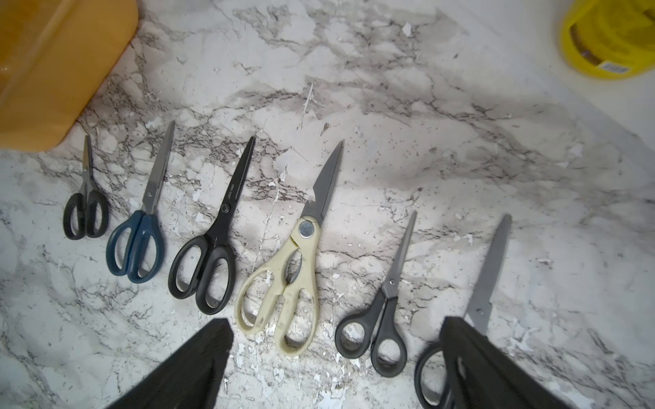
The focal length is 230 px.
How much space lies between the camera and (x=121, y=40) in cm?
26.0

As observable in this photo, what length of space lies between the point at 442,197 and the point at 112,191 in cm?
36.4

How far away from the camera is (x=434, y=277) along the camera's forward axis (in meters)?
0.21

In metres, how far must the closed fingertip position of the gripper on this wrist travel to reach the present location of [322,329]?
0.14

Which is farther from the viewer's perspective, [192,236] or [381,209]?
[192,236]

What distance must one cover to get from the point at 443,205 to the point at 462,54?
0.13m

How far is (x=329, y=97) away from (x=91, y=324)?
361 mm

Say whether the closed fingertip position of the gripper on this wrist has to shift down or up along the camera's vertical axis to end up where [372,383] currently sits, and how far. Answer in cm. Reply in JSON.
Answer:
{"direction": "down", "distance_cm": 10.4}

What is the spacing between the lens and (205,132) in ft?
0.83

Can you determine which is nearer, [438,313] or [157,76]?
[438,313]

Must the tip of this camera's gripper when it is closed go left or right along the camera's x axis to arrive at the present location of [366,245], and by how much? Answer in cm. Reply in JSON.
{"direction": "right", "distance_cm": 3.5}

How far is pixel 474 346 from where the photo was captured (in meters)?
0.07

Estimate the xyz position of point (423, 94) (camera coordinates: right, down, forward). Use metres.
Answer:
(0.090, -0.096, 0.217)

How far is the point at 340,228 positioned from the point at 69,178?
339mm

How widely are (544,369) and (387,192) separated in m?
0.19

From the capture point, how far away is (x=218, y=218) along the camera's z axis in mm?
240

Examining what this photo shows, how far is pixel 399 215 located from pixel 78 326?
0.38m

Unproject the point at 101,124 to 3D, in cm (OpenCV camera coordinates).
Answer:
(-27.6, -8.9, 27.7)

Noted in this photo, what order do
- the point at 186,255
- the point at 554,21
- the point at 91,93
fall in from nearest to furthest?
1. the point at 554,21
2. the point at 186,255
3. the point at 91,93

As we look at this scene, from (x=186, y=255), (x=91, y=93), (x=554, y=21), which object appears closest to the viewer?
(x=554, y=21)

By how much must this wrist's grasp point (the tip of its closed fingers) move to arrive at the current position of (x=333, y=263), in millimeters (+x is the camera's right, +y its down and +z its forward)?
(4, 4, 127)

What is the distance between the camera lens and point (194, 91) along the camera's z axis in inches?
10.16

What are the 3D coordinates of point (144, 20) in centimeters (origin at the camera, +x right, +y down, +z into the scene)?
(-22.1, -20.4, 27.4)

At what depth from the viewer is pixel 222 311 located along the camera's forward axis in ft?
0.78

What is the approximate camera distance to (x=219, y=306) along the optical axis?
22.9 cm

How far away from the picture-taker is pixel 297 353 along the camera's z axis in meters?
0.21

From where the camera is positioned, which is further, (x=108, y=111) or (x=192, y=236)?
(x=108, y=111)
